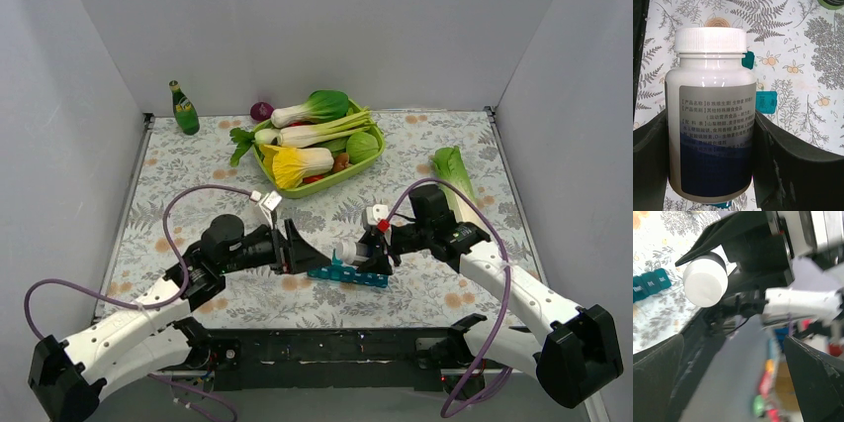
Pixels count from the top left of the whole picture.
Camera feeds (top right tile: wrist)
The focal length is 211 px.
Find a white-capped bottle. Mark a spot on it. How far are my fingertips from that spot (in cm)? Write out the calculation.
Where the fingertips would meet: at (711, 112), depth ~ 14.9 cm
White-capped bottle: at (709, 115), depth ~ 9.5 cm
Forward = object depth - fingertip depth = 9.5 - 14.9 = -5.4 cm
Right of the fingertips ~ -0.1 cm
Down from the fingertips ~ -0.6 cm
Total distance = sqrt(forward**2 + right**2 + down**2) = sqrt((-5.4)**2 + (-0.1)**2 + (-0.6)**2) = 5.4 cm
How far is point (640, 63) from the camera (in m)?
0.318
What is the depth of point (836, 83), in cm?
30.2
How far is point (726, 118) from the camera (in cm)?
9.6
